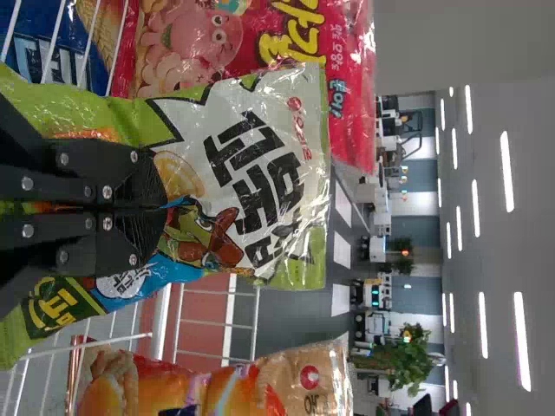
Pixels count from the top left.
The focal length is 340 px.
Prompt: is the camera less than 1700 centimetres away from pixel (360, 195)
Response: Yes.

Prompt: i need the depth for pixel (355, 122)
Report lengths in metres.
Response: Approx. 0.277 metres.

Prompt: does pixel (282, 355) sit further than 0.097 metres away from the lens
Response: Yes.

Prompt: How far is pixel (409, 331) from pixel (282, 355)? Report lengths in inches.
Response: Approx. 332.3 inches.

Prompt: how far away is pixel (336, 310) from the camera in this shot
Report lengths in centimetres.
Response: Approx. 603.6 centimetres.

